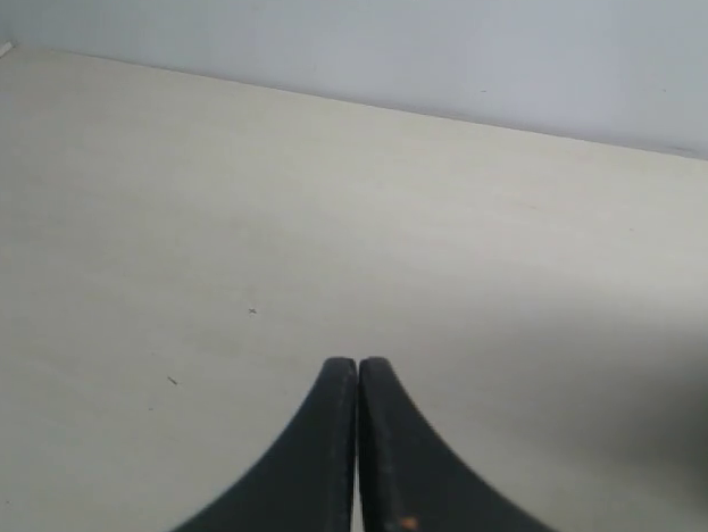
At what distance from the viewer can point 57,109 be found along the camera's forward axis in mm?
882

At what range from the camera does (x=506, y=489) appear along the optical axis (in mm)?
489

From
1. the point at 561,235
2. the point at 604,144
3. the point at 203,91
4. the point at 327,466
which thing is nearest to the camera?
the point at 327,466

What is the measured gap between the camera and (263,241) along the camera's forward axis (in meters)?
0.68

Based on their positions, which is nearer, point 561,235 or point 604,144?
point 561,235

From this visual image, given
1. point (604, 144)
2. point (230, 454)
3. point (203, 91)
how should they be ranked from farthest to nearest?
point (203, 91), point (604, 144), point (230, 454)

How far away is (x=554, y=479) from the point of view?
49.1 cm

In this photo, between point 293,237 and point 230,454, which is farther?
point 293,237

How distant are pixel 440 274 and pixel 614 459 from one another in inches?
9.60

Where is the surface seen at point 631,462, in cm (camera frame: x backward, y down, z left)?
(-49.5, 16.9, -23.9)

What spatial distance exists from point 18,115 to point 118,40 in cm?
19.8

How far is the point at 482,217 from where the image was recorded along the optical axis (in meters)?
0.68

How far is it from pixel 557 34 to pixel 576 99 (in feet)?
0.32

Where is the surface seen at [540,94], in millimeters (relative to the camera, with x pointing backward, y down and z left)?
(-730, -225, -245)

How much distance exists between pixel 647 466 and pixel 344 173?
0.47 metres

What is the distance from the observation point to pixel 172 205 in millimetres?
733

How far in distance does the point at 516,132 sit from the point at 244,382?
1.620 ft

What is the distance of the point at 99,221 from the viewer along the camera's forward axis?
2.372ft

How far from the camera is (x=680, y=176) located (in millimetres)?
695

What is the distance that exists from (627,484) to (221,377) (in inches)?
15.05

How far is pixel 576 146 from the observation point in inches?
29.30

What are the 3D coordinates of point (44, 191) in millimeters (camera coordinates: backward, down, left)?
(-765, -102, 420)

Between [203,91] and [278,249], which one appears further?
[203,91]
